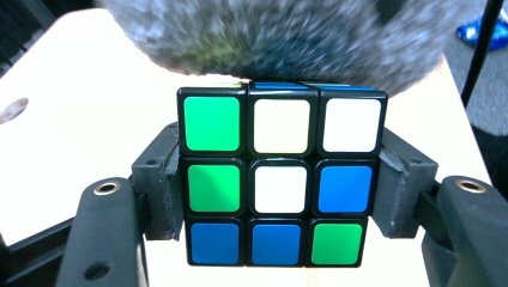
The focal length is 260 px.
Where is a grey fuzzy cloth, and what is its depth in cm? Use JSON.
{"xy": [355, 42], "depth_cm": 8.1}
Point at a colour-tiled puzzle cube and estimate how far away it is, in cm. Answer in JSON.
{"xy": [280, 138], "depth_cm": 8.1}
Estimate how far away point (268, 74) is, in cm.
10.1
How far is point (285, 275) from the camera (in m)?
0.167
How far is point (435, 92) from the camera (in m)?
0.222
